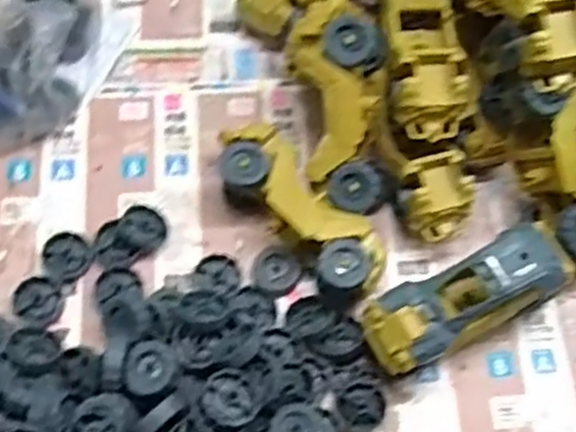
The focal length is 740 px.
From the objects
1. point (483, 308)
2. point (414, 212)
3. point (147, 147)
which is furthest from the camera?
point (147, 147)

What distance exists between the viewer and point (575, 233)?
1.817 ft

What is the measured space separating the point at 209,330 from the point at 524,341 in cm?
25.0

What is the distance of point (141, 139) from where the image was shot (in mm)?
652

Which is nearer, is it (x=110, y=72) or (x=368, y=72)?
(x=368, y=72)

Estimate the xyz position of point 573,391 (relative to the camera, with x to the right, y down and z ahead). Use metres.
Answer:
(0.224, 0.137, 0.575)

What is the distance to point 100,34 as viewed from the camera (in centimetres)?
68.5

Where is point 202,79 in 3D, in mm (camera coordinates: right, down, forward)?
(-78, -125, 677)

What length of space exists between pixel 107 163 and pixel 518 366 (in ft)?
1.246

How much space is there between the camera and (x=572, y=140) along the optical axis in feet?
1.814

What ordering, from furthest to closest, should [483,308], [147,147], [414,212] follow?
1. [147,147]
2. [414,212]
3. [483,308]

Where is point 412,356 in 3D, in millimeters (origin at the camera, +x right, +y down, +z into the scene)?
(90, 101, 531)

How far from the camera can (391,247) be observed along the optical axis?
613mm

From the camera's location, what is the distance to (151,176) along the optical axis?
0.638m

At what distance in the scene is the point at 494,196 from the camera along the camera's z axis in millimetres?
637

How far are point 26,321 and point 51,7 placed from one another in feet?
0.812

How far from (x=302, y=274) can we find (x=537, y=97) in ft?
0.748

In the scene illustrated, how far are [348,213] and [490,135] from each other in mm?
136

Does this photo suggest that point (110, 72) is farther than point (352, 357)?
Yes

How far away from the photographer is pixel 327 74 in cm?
57.2

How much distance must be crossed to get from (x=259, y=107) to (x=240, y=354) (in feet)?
0.801

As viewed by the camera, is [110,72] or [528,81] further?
[110,72]

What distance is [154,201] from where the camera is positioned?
62.6cm
